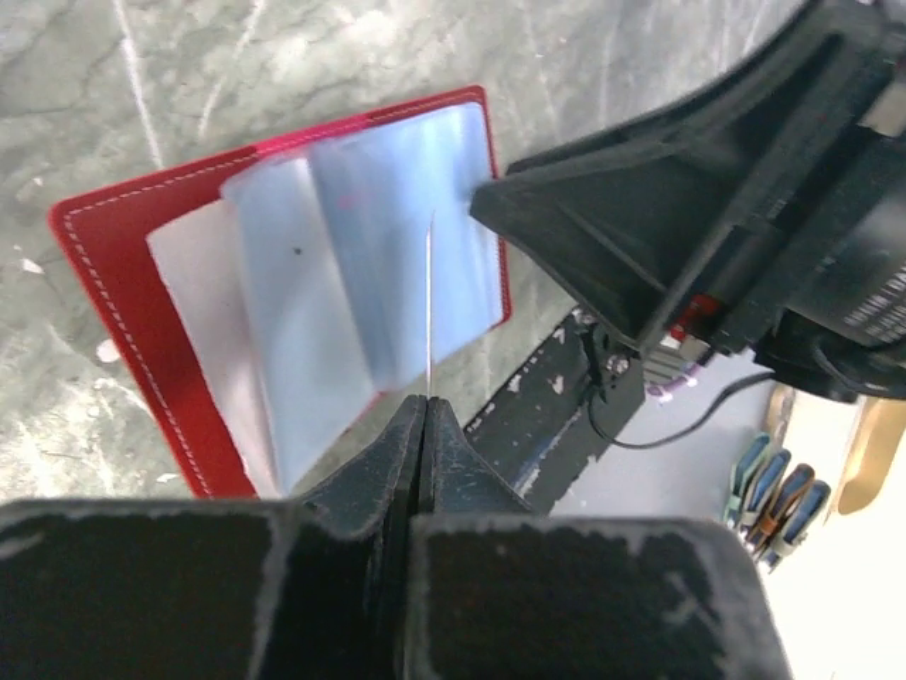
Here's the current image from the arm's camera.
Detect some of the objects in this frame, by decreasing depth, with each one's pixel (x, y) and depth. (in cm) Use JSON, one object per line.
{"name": "blue-handled tool", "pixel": [753, 458], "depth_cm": 64.7}
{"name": "blue-handled tool", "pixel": [765, 482], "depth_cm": 63.3}
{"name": "blue-handled tool", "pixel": [786, 499], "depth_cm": 61.8}
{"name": "blue-handled tool", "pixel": [792, 533], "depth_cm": 60.7}
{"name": "light blue cloth", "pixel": [333, 234], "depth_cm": 18.3}
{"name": "red leather book cover", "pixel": [104, 233], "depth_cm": 14.4}

